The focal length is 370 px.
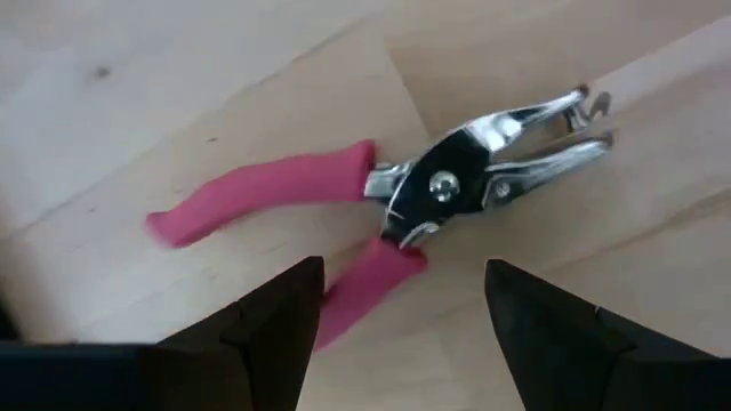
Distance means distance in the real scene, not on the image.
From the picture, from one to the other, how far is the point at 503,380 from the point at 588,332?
66 mm

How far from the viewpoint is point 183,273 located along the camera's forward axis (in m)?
0.14

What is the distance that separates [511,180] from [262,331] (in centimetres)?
7.4

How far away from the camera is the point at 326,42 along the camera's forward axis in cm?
11.4

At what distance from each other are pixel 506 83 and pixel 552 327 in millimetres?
68

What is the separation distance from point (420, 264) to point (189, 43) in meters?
0.10

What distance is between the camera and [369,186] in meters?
0.11

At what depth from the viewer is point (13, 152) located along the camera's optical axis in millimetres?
144

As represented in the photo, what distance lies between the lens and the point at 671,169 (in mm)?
101

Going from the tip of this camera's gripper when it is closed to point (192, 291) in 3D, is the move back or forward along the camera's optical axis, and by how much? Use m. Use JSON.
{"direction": "forward", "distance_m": 0.029}

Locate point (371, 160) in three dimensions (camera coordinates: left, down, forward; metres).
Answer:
(-0.001, -0.015, 0.113)

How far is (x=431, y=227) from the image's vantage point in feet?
0.35

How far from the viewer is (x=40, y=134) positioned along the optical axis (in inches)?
5.50

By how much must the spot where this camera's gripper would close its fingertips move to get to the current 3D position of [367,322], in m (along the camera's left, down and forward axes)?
(0.011, 0.020, 0.016)

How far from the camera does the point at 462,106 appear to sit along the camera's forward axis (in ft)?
0.36

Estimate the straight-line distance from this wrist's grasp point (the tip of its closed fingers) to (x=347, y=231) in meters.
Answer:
0.02

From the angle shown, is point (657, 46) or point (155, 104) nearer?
point (657, 46)

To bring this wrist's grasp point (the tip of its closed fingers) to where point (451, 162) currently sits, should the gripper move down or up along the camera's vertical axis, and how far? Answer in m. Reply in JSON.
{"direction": "up", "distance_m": 0.032}

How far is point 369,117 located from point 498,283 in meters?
0.06

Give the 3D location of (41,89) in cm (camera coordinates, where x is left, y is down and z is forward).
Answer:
(12.2, -4.5, 13.6)

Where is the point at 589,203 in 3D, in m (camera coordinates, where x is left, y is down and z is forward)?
(-0.064, -0.002, 0.106)

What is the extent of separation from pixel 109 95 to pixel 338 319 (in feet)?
0.37

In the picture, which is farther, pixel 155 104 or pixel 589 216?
pixel 155 104

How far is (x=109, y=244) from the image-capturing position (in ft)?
0.47
